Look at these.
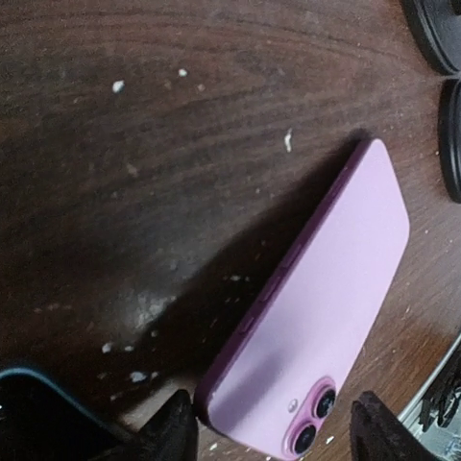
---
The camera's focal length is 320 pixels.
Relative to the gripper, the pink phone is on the right.
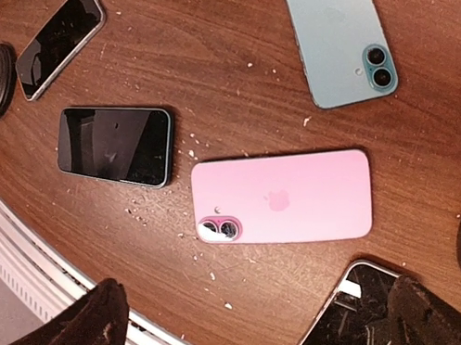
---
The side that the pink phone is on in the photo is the right.
